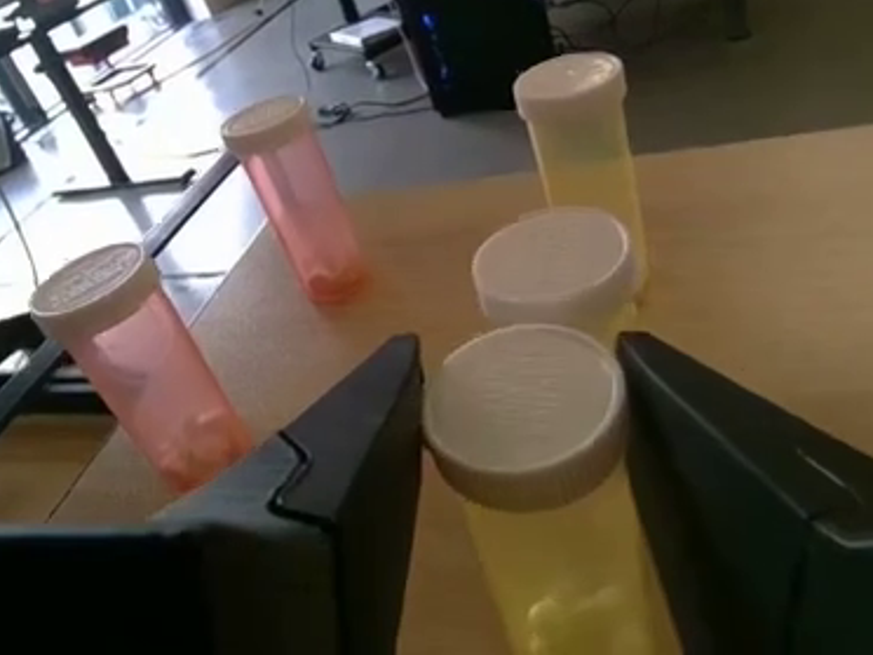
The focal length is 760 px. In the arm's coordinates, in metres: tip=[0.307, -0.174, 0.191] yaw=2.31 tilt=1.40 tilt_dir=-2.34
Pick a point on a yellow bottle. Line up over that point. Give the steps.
Yellow bottle: at (519, 512)
Spot straight below the gripper: (532, 362)
Gap right in the picture ≈ -0.004 m
Gap up in the picture ≈ -0.022 m
Picture right, in the arm's axes = (cos(yaw), sin(yaw)) = (cos(2.31), sin(2.31)) = (-0.674, 0.739)
Picture up, in the arm's axes = (-sin(yaw), cos(yaw)) = (-0.739, -0.674)
Move = gap right * picture right + gap up * picture up = -0.004 * (-0.674, 0.739) + (-0.022) * (-0.739, -0.674) = (0.019, 0.012) m
Target = tip + move = (0.307, -0.174) + (0.019, 0.012) = (0.326, -0.162) m
Distance to move = sqrt(0.019^2 + 0.012^2) = 0.022 m
Lined up before moving (within 0.02 m)? 0.022 >= 0.02, so no
